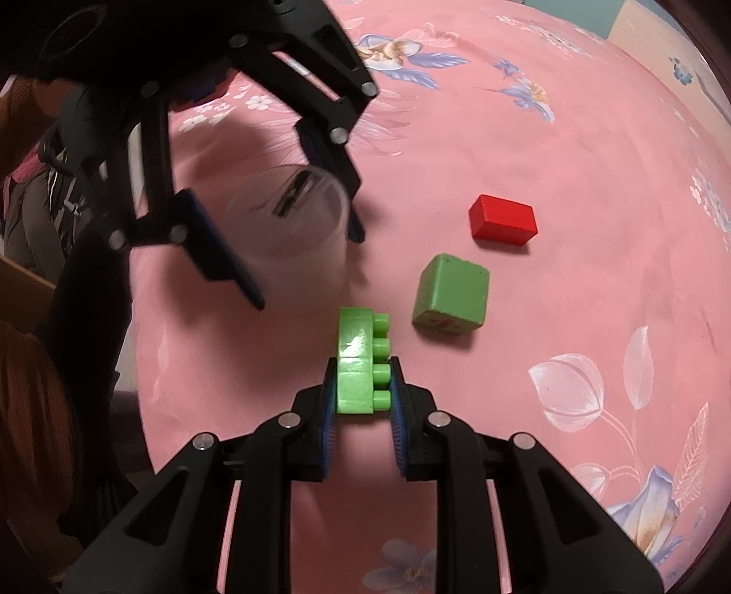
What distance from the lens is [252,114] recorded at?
197 millimetres

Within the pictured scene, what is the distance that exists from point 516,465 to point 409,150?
19.8 cm

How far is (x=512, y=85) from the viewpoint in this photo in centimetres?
20.6

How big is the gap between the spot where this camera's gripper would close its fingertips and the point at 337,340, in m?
0.02

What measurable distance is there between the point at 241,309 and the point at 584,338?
19.7cm

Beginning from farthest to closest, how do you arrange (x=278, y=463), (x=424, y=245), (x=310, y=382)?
(x=424, y=245) > (x=310, y=382) > (x=278, y=463)

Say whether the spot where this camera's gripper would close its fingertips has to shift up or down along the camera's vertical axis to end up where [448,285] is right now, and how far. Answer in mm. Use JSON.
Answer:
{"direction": "up", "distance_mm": 43}

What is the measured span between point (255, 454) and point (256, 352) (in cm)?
7.0

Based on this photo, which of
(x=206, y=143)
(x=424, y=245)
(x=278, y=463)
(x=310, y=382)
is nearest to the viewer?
(x=278, y=463)

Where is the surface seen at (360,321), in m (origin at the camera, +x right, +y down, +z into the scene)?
(-0.001, 0.009, 0.111)

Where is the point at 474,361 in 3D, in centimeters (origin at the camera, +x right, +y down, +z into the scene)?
(5.7, 3.2, 13.2)

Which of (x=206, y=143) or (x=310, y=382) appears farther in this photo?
(x=206, y=143)

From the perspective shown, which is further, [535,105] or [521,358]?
[535,105]

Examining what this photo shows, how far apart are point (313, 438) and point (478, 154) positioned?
20.9cm

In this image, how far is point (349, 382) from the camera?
101 mm

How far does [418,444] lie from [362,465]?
5.2 centimetres

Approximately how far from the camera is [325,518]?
0.323 ft

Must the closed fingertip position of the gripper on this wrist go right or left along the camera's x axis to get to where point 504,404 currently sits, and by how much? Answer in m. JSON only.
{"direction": "right", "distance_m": 0.071}

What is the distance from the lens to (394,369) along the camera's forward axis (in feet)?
0.35

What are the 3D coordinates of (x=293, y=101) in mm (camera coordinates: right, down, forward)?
(-28, -80, 90)

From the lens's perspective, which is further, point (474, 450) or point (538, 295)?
point (538, 295)

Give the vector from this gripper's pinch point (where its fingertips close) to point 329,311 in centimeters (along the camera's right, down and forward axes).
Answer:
(-1.7, -3.0, 1.0)

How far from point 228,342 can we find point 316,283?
0.190ft

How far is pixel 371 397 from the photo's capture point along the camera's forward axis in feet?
0.32

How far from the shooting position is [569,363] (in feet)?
0.41

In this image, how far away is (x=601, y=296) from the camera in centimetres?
13.6

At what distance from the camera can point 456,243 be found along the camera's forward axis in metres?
0.16
